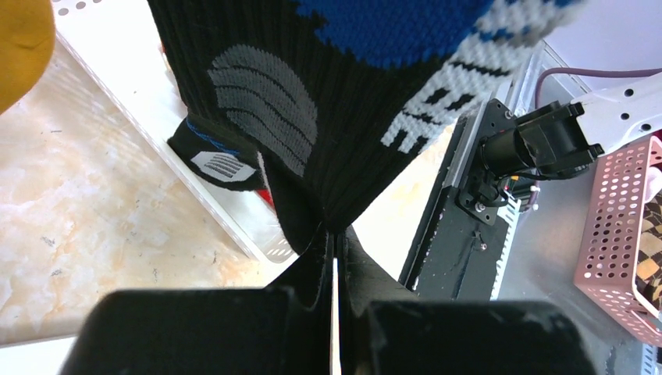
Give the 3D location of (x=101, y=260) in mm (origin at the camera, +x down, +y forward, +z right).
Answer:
(60, 275, -194)

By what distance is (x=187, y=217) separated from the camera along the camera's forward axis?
31.1 cm

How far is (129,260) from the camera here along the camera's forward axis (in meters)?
0.284

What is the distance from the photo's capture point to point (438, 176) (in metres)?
0.456

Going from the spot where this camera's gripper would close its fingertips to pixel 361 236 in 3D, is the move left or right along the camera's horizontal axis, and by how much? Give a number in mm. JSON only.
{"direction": "right", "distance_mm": 28}

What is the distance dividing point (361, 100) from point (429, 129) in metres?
0.015

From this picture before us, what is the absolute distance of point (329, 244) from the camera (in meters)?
0.114

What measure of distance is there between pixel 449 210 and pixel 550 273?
0.687 feet

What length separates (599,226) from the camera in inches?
21.19

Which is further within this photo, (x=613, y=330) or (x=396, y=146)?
(x=613, y=330)

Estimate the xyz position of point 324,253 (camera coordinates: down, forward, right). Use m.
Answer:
(0.020, 0.104, -0.004)

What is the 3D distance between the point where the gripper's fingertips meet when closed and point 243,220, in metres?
0.203

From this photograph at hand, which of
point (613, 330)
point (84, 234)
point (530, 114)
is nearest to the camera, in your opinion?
point (84, 234)

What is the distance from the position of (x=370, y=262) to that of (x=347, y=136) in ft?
0.128

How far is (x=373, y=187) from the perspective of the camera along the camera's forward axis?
0.293ft

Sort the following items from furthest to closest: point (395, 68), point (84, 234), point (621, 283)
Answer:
point (621, 283) > point (84, 234) > point (395, 68)

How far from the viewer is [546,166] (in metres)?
0.391

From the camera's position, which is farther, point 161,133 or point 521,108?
point 521,108

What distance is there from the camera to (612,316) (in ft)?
1.751

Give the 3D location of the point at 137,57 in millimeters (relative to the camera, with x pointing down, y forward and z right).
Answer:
(-123, 317, -189)

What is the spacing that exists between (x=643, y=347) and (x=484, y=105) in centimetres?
48.9

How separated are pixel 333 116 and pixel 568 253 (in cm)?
59.7

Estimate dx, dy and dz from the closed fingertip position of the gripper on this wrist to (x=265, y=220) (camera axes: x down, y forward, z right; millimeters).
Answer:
(14, 189, -71)

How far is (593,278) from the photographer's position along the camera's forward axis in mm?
493

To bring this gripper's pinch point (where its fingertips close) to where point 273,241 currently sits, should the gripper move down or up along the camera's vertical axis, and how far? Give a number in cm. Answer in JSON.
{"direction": "down", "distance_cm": 3.4}

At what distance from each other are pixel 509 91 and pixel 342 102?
0.578 m
